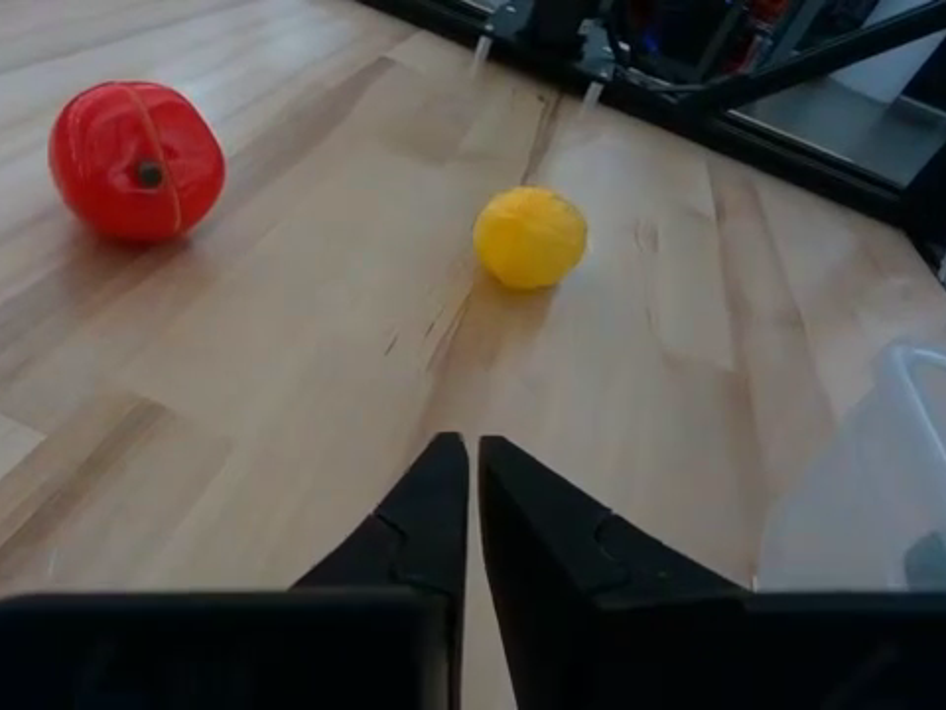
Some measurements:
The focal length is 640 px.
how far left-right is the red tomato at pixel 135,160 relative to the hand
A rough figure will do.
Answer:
0.11 m left
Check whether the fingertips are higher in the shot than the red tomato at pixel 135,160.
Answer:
nope
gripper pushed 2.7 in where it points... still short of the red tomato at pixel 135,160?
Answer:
yep
